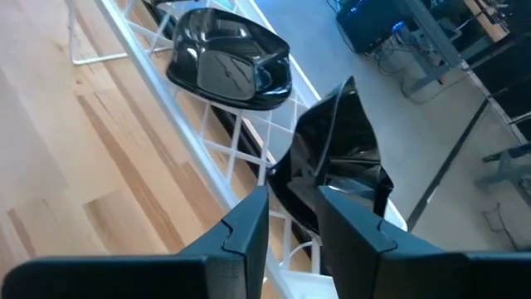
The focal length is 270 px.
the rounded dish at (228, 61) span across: 0.089 meters.
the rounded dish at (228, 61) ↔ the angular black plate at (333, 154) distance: 0.096 meters.
